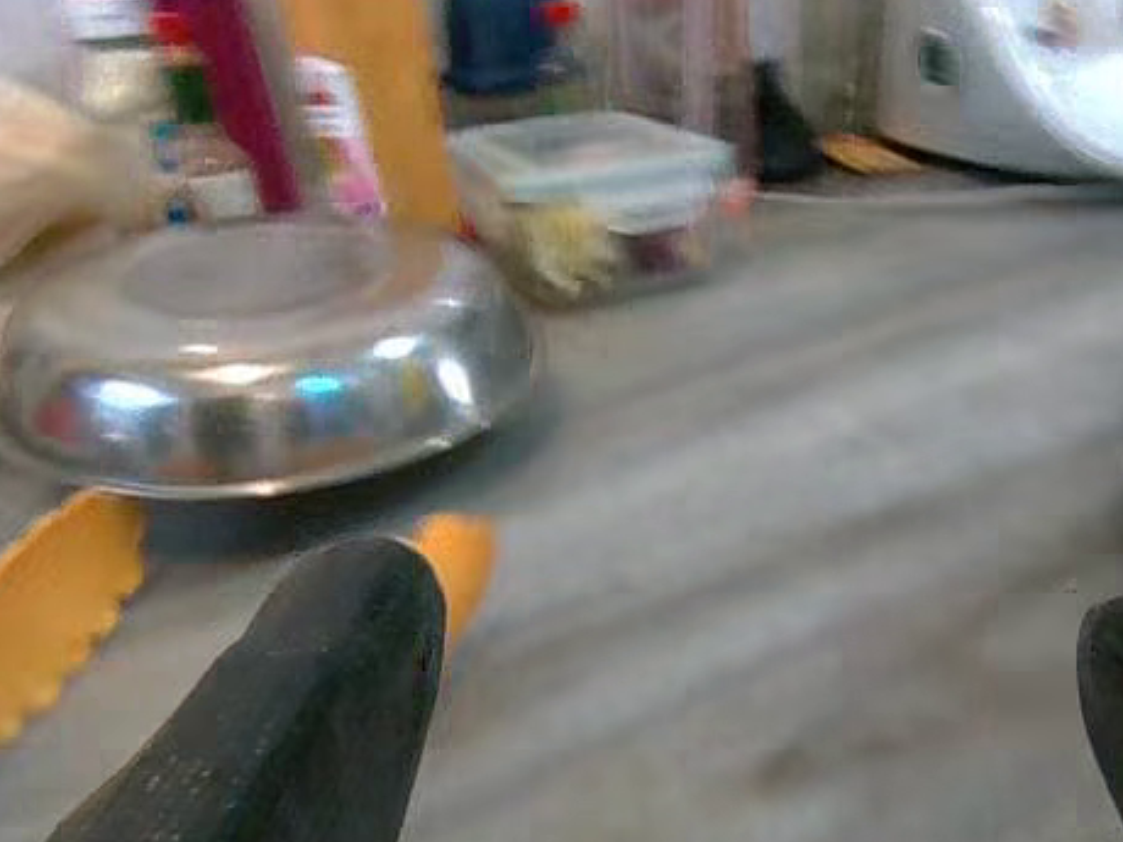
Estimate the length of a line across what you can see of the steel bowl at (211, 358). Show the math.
Actual size ≈ 15.9 cm
Edges: (3, 358), (535, 358)
Size in pixels = 535 - 3 = 532 px
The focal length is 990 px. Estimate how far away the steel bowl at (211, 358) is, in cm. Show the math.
Depth = focal length × actual size / size in pixels = 990 × 15.9 / 532 = 29.6 cm
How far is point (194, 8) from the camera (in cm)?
49.1
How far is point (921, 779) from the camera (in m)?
0.20
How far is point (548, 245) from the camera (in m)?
0.43
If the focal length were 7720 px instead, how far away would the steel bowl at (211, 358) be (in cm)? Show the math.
Depth = focal length × actual size / size in pixels = 7720 × 15.9 / 532 = 230.7 cm
